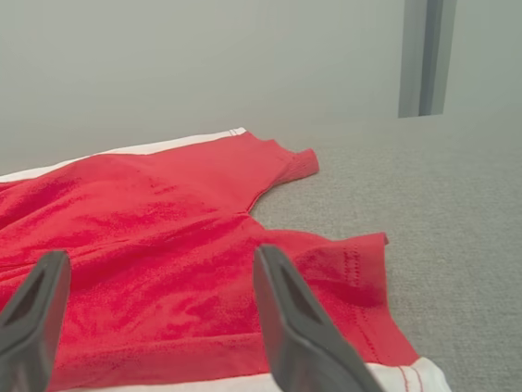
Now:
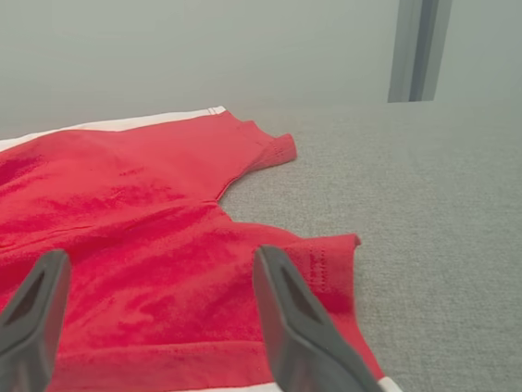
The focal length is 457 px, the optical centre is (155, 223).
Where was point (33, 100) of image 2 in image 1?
[55, 131]
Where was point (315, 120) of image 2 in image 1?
[332, 136]
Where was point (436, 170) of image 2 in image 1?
[452, 176]
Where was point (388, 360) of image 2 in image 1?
[423, 346]
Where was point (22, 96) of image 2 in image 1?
[45, 128]
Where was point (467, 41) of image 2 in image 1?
[472, 56]
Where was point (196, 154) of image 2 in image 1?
[223, 171]
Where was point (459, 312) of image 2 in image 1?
[485, 301]
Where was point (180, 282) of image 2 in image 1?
[223, 284]
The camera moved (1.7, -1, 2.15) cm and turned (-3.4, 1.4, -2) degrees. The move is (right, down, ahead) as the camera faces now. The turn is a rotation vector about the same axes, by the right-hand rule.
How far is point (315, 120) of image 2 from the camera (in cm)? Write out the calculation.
Same point in image 1: (332, 136)
Lens distortion: small
Without the rotation = (332, 136) rotated by (3.4, -1.4, 2) degrees = (325, 115)
Shift in x = 325 - 315 = 10 px
Pixels from centre = 325 - 155 = 170 px
Depth = (focal length · move right - pixels from centre · move ahead) / shift = (457 · 1.7 - 170 · 2.15) / 10 = (776.9 - 365.5) / 10 = 411.4 / 10 = 41.1 cm
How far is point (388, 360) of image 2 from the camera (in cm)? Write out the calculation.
Same point in image 1: (423, 346)
Lens distortion: small
Without the rotation = (423, 346) rotated by (3.4, -1.4, 2) degrees = (401, 325)
Shift in y = 325 - 360 = -35 px
Pixels from centre = 325 - 223 = 102 px
Depth = (focal length · move down - pixels from centre · move ahead) / shift = (457 · (-1) - 102 · 2.15) / (-35) = (-457 - 219.3) / (-35) = -676.3 / (-35) = 19.3 cm
